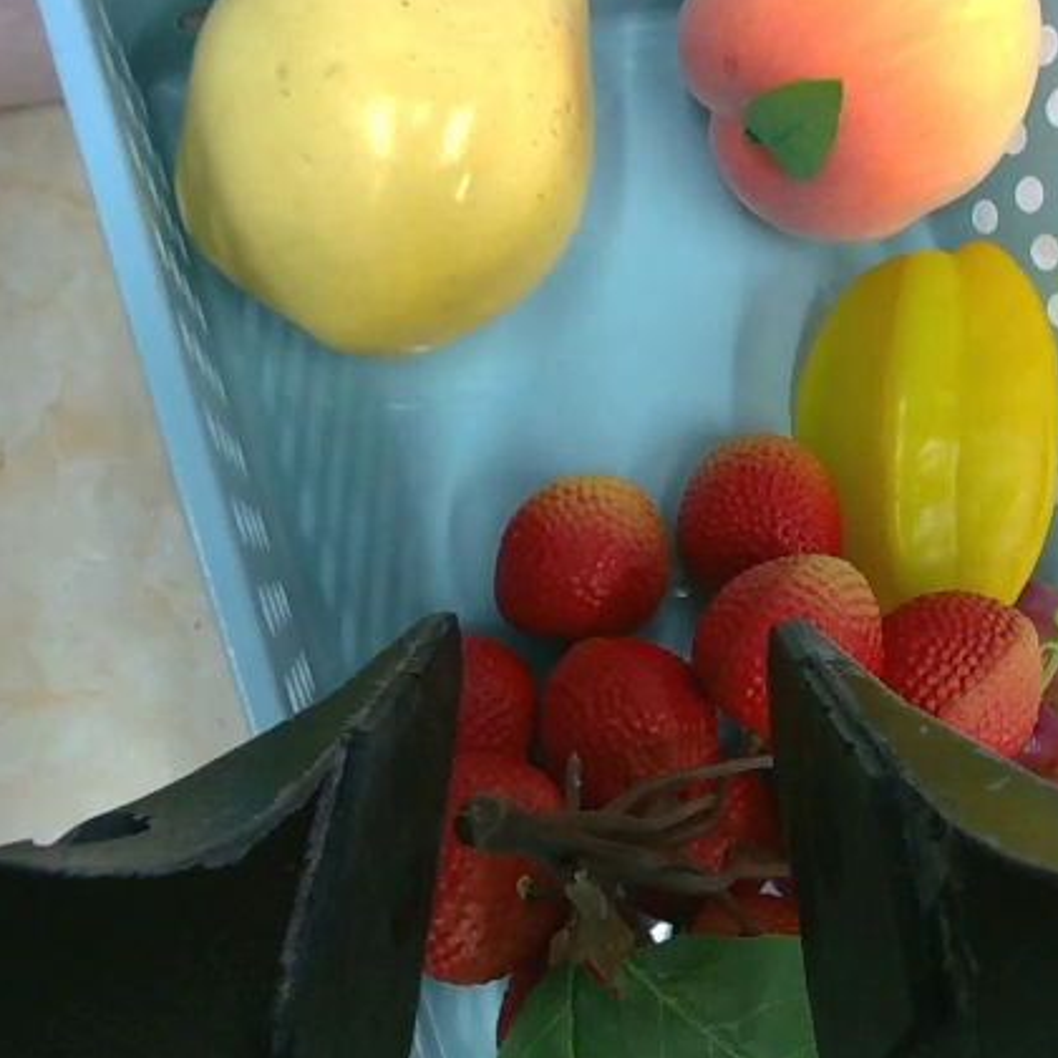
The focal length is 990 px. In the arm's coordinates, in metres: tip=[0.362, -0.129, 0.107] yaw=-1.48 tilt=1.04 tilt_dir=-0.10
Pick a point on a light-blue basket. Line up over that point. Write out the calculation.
Light-blue basket: pixel (348, 484)
Going straight down, the gripper lands at: (526, 647)
Offset right in the picture ≈ -0.038 m
Offset up in the picture ≈ 0.037 m
Picture right, in the arm's axes = (cos(yaw), sin(yaw)) = (cos(-1.48), sin(-1.48)) = (0.091, -0.996)
Picture up, in the arm's axes = (-sin(yaw), cos(yaw)) = (0.996, 0.091)
Move = offset right * picture right + offset up * picture up = -0.038 * (0.091, -0.996) + 0.037 * (0.996, 0.091) = (0.033, 0.041) m
Goal = tip + move = (0.362, -0.129) + (0.033, 0.041) = (0.395, -0.088) m
Distance to move = sqrt(0.033^2 + 0.041^2) = 0.053 m
Lined up already (within 0.02 m)? 0.053 >= 0.02, so no
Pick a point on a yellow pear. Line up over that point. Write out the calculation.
Yellow pear: pixel (386, 139)
Going straight down, the gripper lands at: (526, 647)
Offset right in the picture ≈ -0.036 m
Offset up in the picture ≈ 0.084 m
Picture right, in the arm's axes = (cos(yaw), sin(yaw)) = (cos(-1.48), sin(-1.48)) = (0.091, -0.996)
Picture up, in the arm's axes = (-sin(yaw), cos(yaw)) = (0.996, 0.091)
Move = offset right * picture right + offset up * picture up = -0.036 * (0.091, -0.996) + 0.084 * (0.996, 0.091) = (0.080, 0.043) m
Goal = tip + move = (0.362, -0.129) + (0.080, 0.043) = (0.442, -0.086) m
Distance to move = sqrt(0.080^2 + 0.043^2) = 0.091 m
Lined up already (within 0.02 m)? 0.091 >= 0.02, so no
